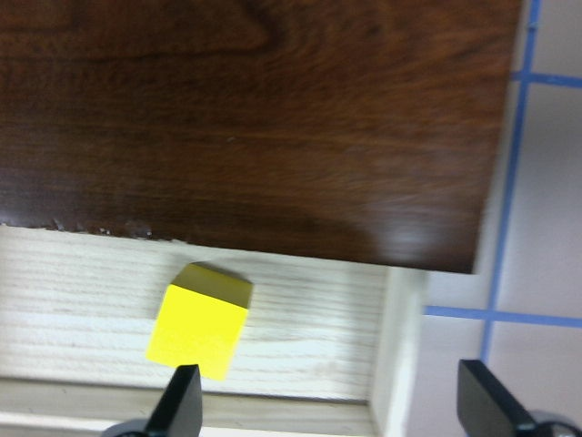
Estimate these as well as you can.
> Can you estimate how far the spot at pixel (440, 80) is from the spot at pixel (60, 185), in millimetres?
About 196 millimeters.
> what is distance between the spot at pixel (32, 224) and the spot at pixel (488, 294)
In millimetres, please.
About 415 millimeters.
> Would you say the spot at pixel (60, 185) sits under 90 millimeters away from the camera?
No.
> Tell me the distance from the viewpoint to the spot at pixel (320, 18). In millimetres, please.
About 205 millimeters.
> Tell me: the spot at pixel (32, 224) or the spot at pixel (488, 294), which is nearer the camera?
The spot at pixel (32, 224).
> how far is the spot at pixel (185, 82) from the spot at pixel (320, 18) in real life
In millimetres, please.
About 73 millimeters.
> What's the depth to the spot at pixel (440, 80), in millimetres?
About 211 millimeters.
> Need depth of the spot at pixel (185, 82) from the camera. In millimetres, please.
About 205 millimeters.
